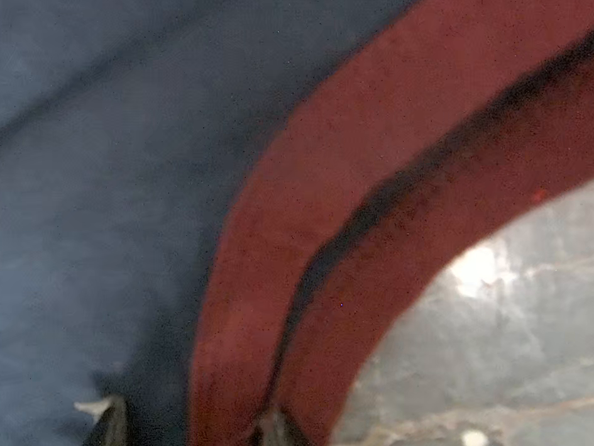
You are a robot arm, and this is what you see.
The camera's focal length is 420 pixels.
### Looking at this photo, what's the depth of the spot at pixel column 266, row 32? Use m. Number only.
0.070

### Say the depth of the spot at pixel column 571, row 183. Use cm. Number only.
8.0

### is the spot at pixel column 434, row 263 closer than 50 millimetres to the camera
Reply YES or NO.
NO

